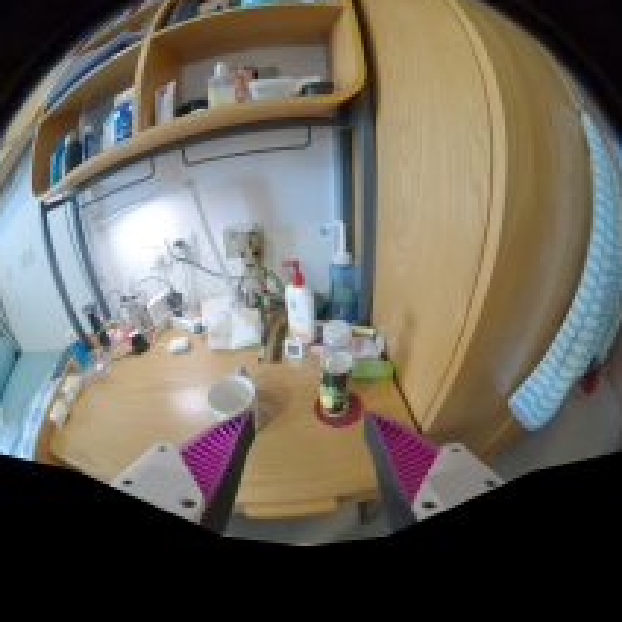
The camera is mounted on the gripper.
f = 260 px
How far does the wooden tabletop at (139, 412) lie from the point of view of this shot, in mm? I'd estimate 434 millimeters.
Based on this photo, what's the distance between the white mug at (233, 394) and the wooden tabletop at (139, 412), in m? My estimate is 0.245 meters.
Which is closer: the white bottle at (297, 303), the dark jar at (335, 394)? The dark jar is in front.
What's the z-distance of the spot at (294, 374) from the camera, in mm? It's about 533 millimeters away.
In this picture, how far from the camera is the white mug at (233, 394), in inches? Maybe 17.0 inches.
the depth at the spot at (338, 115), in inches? Maybe 18.7 inches.
